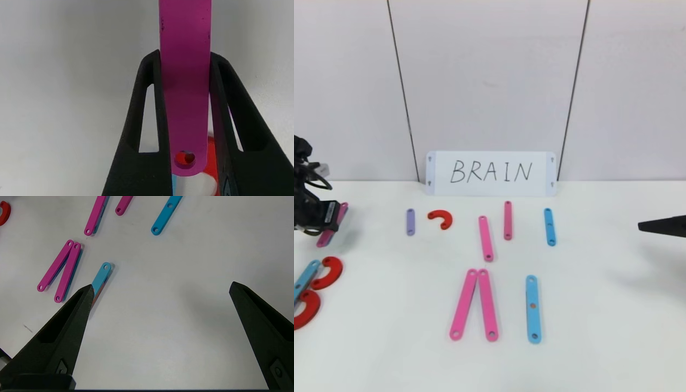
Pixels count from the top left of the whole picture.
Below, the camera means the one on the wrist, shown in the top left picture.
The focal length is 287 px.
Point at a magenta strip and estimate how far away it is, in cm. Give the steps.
Position in the image: (184, 5)
Edge pixels: (160, 45), (209, 45)
Size in pixels = 209 - 160 = 49 px
Real size ≈ 1.9 cm
Distance = focal length * real size / size in pixels = 287 * 1.9 / 49 = 11.1 cm
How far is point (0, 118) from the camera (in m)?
0.16
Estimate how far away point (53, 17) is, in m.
0.15
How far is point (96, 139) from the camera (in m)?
0.17
